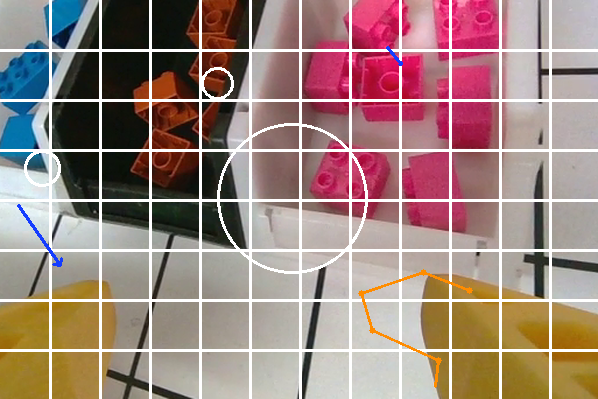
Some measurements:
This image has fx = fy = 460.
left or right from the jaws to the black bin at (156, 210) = Left
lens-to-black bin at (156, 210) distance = 25.7 centimetres
